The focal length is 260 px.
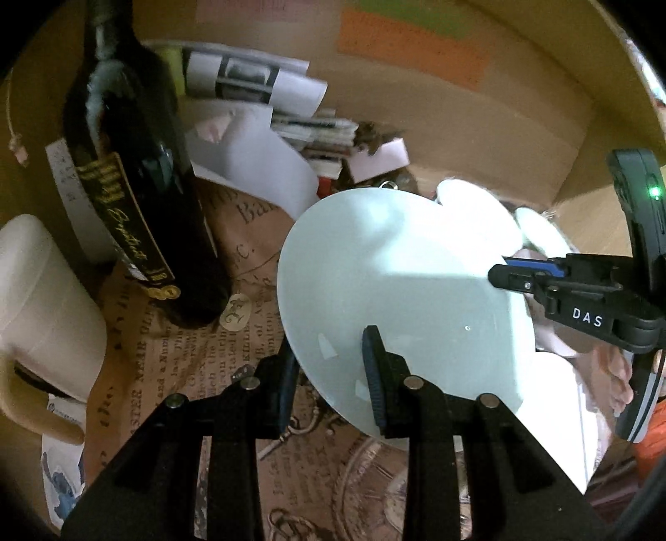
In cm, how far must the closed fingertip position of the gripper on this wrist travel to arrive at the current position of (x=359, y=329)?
1.5

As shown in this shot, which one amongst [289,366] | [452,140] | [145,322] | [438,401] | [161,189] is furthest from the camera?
[452,140]

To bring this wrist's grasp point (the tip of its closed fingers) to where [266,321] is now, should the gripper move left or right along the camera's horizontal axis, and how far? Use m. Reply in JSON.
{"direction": "left", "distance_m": 0.054}

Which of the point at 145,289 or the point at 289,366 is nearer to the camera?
the point at 289,366

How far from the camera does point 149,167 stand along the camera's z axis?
9.8 cm

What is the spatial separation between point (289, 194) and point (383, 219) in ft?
0.265

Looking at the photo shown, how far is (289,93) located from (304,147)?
5.5 centimetres

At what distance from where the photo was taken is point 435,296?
0.167m

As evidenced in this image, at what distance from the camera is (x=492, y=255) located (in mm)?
184

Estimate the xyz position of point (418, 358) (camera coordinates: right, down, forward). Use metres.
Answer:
(0.051, 0.054, 0.139)

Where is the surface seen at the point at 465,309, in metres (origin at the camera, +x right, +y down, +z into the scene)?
(0.096, 0.030, 0.165)

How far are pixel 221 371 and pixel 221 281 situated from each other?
74 millimetres

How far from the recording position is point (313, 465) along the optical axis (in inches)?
5.21

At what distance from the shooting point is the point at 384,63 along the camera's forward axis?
237 mm

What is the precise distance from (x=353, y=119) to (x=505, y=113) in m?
0.251

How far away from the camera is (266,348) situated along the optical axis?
18.9cm

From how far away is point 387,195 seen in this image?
0.190 metres

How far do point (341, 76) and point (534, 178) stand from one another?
16.31 inches

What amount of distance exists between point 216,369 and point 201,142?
16.3 cm

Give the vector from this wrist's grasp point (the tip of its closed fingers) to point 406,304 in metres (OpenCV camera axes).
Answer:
(0.048, -0.012, 0.029)

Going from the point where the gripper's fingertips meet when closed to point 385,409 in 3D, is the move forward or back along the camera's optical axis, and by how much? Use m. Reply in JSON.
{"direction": "back", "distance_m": 0.062}

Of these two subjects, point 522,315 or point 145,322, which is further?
point 145,322

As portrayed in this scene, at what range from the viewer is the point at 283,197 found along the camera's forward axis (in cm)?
20.4

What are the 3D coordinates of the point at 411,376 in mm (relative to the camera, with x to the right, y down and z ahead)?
(27, 37, 79)

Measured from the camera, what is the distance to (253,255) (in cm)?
20.5

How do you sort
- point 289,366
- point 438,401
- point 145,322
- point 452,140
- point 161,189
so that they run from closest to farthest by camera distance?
point 438,401
point 289,366
point 161,189
point 145,322
point 452,140

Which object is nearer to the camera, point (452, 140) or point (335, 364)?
point (335, 364)
